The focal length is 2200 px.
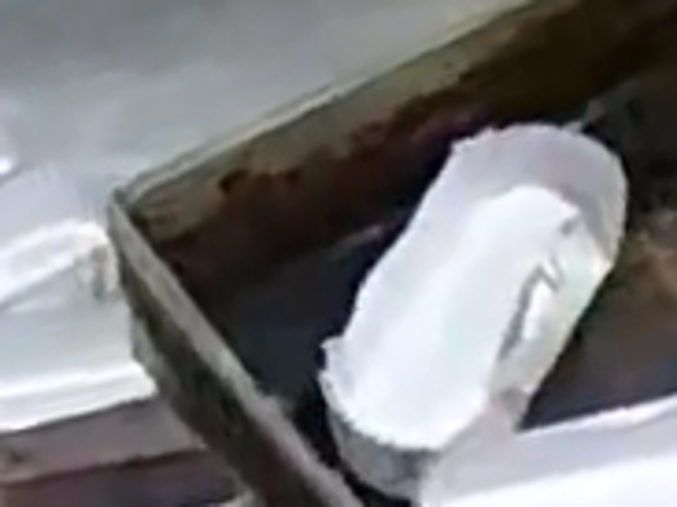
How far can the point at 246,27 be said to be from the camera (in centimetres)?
104.0

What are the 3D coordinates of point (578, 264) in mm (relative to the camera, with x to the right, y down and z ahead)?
(76, 3, 703)

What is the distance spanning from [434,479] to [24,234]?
0.261 meters

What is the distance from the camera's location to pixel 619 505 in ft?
2.142

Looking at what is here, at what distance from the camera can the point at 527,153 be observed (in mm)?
737

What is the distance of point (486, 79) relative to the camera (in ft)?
2.375

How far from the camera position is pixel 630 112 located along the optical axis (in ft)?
2.502

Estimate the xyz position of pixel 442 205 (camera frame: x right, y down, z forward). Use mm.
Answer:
(34, -16, 718)

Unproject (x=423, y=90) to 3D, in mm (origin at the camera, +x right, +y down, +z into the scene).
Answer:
(28, -53, 720)

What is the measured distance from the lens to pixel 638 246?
28.97 inches

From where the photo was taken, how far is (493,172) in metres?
0.731

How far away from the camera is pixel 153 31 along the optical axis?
1.030 metres

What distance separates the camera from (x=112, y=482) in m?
0.772
